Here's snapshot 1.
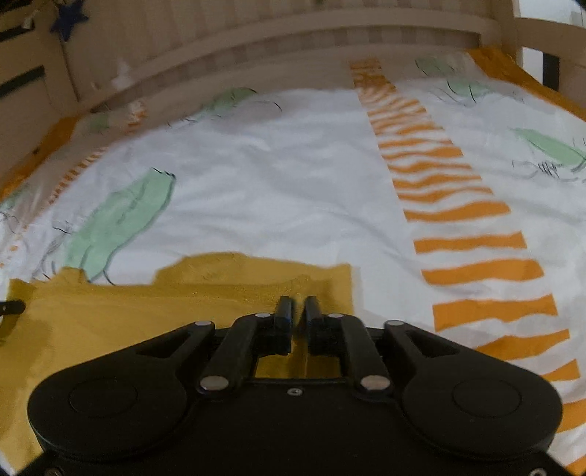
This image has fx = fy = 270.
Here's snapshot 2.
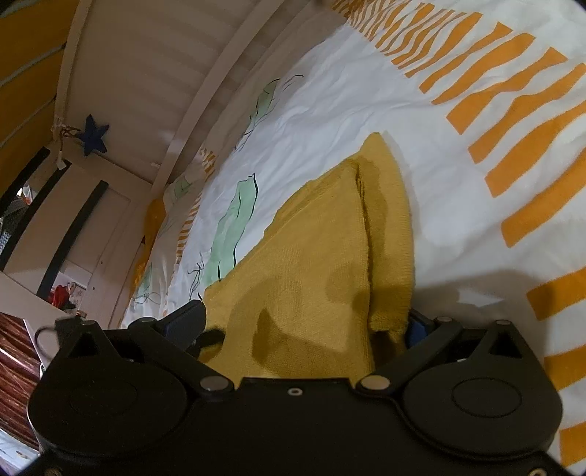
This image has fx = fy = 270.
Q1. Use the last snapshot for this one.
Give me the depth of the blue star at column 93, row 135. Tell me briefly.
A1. 1.103 m or so.

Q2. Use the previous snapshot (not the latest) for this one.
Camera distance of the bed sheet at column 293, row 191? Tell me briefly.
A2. 0.266 m from the camera.

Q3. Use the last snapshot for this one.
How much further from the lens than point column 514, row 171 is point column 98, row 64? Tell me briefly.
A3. by 0.743 m

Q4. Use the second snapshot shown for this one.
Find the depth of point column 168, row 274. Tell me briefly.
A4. That's 0.854 m.

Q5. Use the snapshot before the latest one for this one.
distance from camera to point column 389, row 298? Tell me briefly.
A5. Depth: 0.157 m.

